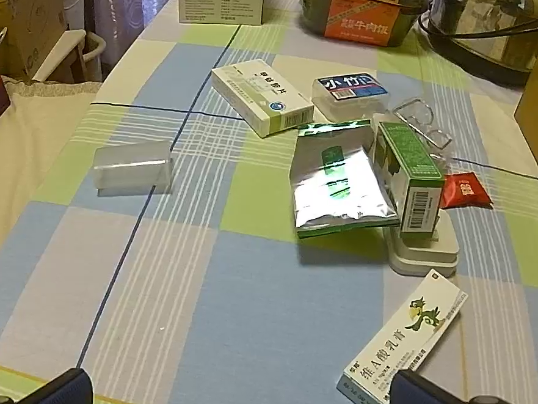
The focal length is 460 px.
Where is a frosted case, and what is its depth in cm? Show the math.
Pixel: (132, 166)
Edge pixels: (92, 169), (170, 163)
Size in pixels = sqrt((170 - 92)**2 + (169 - 163)**2) = 78 px
True size ~ 7.4 cm
Distance from the camera = focal length * true size / size in pixels = 460 * 7.4 / 78 = 43.6 cm
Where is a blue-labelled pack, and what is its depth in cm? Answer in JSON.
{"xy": [349, 93], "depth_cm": 49.8}
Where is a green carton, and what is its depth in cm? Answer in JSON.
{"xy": [411, 169], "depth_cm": 32.6}
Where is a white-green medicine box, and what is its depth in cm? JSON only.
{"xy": [261, 96], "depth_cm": 49.2}
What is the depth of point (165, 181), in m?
0.423
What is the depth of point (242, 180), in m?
0.441
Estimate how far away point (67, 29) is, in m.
1.413
